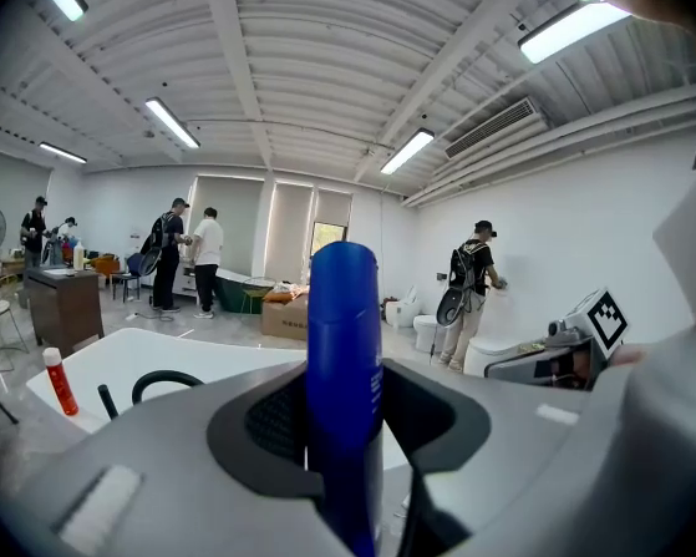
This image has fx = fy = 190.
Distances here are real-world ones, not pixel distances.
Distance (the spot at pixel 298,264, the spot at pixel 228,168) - 2.59m.
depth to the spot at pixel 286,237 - 3.79m.
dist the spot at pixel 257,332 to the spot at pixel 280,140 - 3.07m.
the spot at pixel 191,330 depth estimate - 2.01m.
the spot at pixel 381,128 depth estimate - 2.12m.
